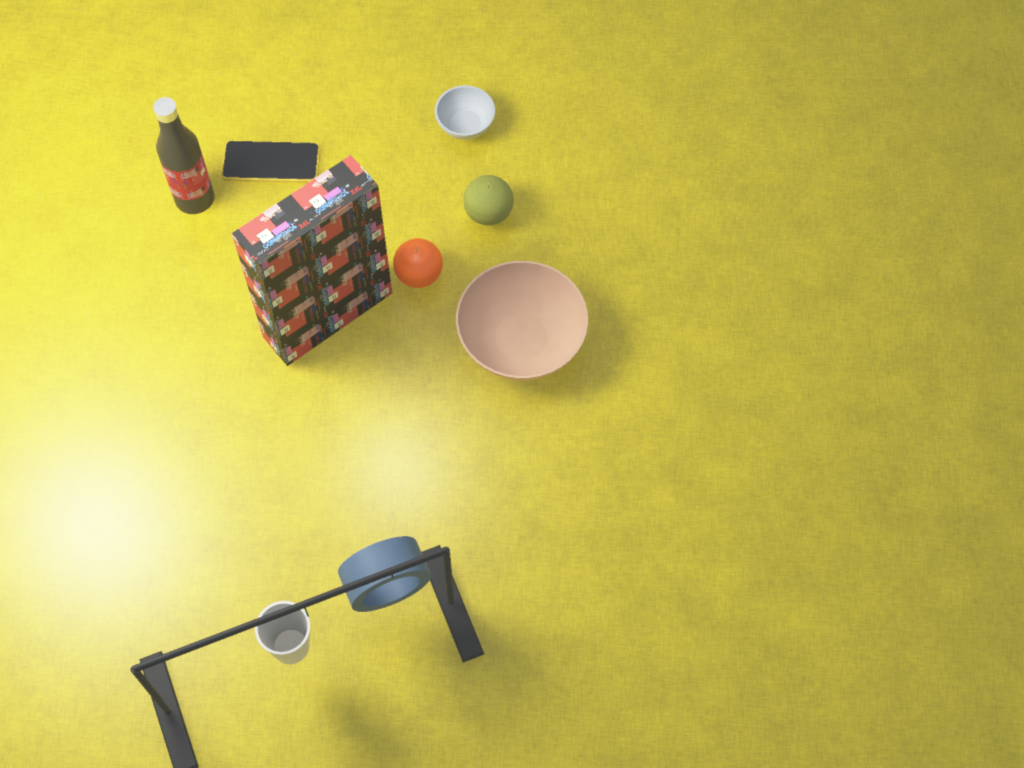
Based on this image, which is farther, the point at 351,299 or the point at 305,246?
the point at 351,299

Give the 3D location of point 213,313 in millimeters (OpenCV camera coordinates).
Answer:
(-429, -101, 2271)

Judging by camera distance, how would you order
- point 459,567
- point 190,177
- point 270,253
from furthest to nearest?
point 190,177, point 459,567, point 270,253

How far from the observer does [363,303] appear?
224.7 cm

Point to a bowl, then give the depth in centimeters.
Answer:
(521,320), 226.4 centimeters

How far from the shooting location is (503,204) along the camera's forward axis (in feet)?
7.502

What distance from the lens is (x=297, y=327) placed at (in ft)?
7.108

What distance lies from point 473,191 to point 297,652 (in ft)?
2.435

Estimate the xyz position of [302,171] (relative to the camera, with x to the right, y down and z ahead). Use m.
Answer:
(-0.314, -0.318, 2.364)

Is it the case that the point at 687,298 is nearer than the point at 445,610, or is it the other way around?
the point at 445,610

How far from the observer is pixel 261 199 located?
7.719ft

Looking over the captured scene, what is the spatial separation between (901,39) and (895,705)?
106.4cm

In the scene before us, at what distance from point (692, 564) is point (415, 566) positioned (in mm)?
408

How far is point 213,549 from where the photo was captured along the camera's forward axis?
2.118 m

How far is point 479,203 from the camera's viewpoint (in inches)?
89.82

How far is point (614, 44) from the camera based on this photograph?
8.129 ft

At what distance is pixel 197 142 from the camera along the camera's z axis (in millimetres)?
2228

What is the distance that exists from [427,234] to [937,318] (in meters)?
0.750
